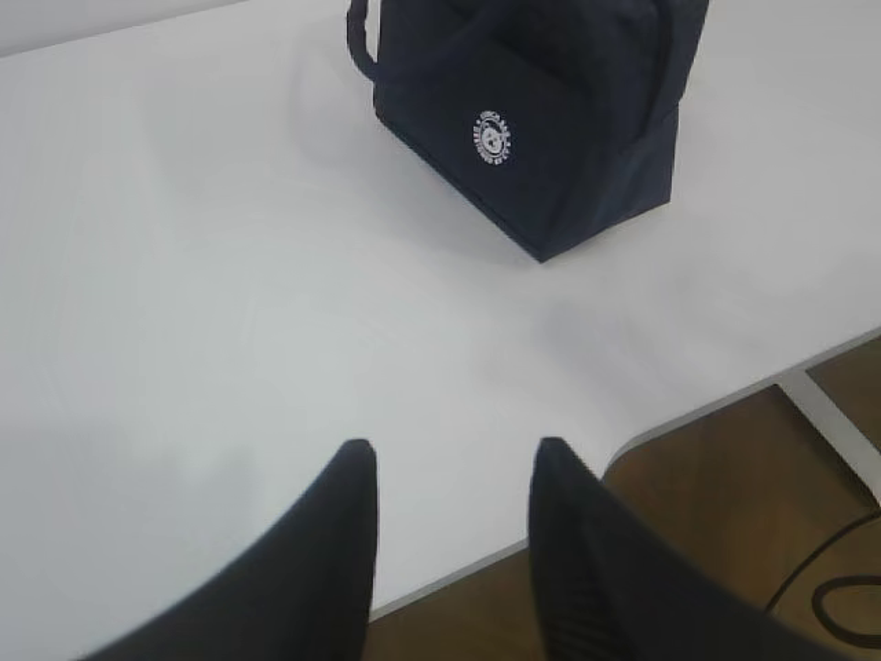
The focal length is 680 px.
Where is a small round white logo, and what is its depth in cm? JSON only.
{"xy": [492, 138], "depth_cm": 43.9}
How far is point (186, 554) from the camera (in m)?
0.351
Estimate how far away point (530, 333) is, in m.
0.434
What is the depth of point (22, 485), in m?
0.374
